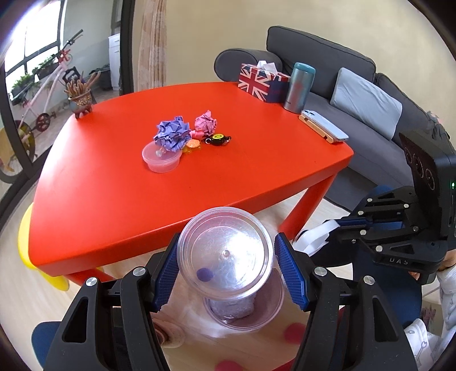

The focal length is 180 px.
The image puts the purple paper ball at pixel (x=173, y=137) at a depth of 22.2 cm.
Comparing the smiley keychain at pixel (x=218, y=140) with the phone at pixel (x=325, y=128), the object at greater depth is the phone.
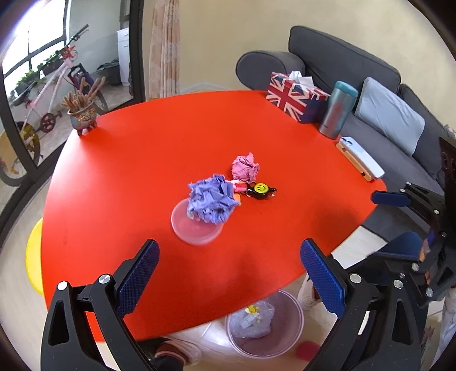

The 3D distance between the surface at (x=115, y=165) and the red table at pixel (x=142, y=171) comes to 6.1 cm.
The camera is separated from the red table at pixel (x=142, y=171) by 25.8 cm.
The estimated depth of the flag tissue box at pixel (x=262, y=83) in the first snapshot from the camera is 45.7 cm.
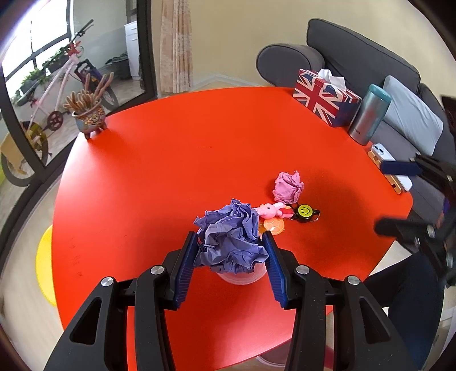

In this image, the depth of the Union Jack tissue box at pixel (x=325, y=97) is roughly 34.1 cm.
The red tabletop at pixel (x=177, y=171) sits 24.7 cm from the camera.
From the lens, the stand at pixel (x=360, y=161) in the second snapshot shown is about 32.9 cm away.
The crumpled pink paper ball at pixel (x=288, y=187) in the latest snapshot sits 20.5 cm from the camera.
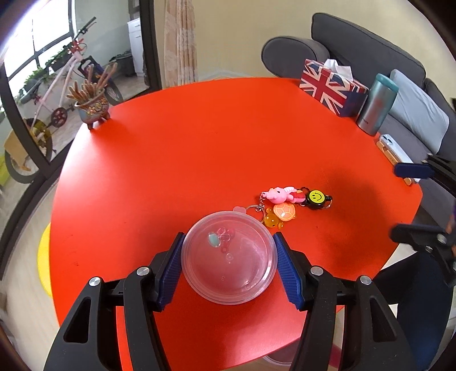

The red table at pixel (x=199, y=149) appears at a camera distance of 24.5 cm.
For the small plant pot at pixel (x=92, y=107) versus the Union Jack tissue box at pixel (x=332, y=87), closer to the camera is the small plant pot.
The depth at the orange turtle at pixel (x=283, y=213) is 18.1 cm.
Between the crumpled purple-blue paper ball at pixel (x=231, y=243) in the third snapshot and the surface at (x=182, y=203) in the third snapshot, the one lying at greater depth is the surface at (x=182, y=203) in the third snapshot.
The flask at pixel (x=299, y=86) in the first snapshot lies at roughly 40.4 cm from the camera.
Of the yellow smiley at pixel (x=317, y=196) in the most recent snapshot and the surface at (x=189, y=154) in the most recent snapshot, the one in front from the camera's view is the yellow smiley at pixel (x=317, y=196) in the most recent snapshot.
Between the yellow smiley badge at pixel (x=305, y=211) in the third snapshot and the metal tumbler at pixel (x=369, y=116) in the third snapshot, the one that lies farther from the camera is the metal tumbler.
